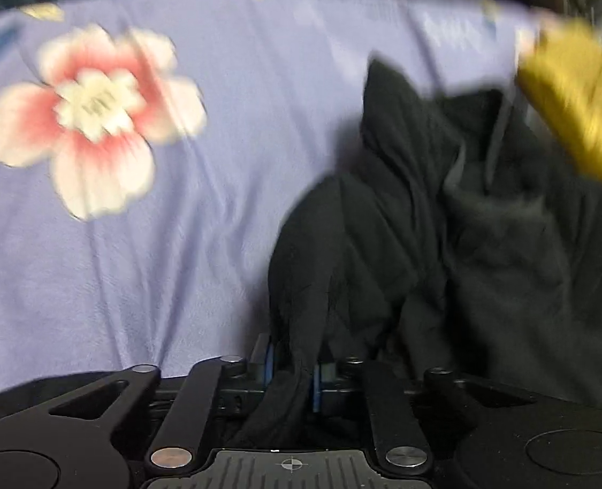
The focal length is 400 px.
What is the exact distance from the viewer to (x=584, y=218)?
0.874 feet

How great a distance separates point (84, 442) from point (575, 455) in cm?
8.6

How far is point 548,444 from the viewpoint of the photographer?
54 millimetres

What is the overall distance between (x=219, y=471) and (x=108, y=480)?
0.061 ft

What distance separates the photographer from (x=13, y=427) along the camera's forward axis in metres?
0.06

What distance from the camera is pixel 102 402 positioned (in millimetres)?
80

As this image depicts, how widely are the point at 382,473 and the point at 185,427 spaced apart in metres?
0.04

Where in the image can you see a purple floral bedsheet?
(177, 214)

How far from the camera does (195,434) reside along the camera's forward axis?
6.6 centimetres

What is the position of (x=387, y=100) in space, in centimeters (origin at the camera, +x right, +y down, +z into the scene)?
(5.6, -9.2, 24.2)

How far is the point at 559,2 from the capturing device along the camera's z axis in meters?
0.88

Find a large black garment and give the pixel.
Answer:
[476, 257]

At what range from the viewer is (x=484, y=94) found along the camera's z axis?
0.946 feet

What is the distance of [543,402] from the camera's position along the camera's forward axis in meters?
0.07

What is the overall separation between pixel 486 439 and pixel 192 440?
2.07 inches

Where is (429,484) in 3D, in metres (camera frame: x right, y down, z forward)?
(0.022, 0.040, 0.055)
